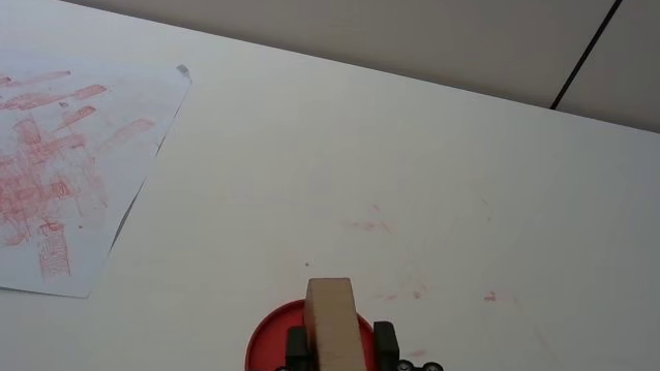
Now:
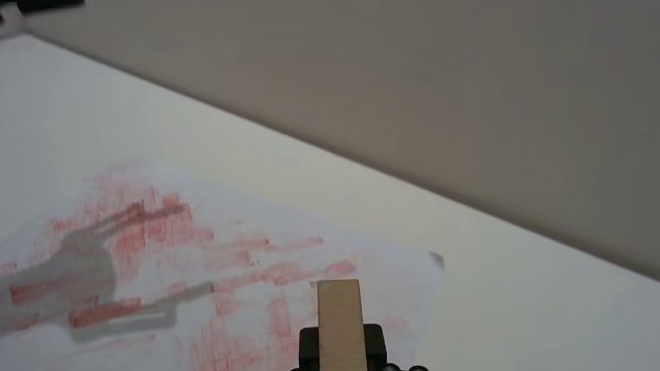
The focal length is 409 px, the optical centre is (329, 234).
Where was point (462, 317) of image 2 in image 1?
[207, 108]
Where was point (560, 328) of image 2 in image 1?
[287, 103]
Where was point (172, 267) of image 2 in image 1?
out of view
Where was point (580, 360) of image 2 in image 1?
[301, 120]
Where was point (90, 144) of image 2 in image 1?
out of view
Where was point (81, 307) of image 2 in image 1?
out of view
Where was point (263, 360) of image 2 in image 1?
[13, 162]
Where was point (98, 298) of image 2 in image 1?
out of view
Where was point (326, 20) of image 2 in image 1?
out of view
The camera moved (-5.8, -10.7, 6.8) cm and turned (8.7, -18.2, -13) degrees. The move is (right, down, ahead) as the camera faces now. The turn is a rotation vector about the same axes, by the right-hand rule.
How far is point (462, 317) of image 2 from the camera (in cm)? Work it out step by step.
Same point in image 1: (207, 108)
Lens distortion: small
With the camera's turn undone = (207, 108) rotated by (-8.7, 18.2, 13) degrees = (364, 168)
Parallax in y = 168 - 317 = -149 px
Pixels from centre = 168 - 234 = -66 px
Depth = (focal length · move down - pixels from centre · move ahead) / parallax = (409 · (-10.7) - (-66) · 6.8) / (-149) = (-4376.3 - (-448.8)) / (-149) = -3927.5 / (-149) = 26.4 cm
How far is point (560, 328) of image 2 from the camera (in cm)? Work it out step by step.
Same point in image 1: (287, 103)
Lens distortion: small
With the camera's turn undone = (287, 103) rotated by (-8.7, 18.2, 13) degrees = (440, 175)
Parallax in y = 175 - 328 = -153 px
Pixels from centre = 175 - 234 = -59 px
Depth = (focal length · move down - pixels from centre · move ahead) / parallax = (409 · (-10.7) - (-59) · 6.8) / (-153) = (-4376.3 - (-401.2)) / (-153) = -3975.1 / (-153) = 26.0 cm
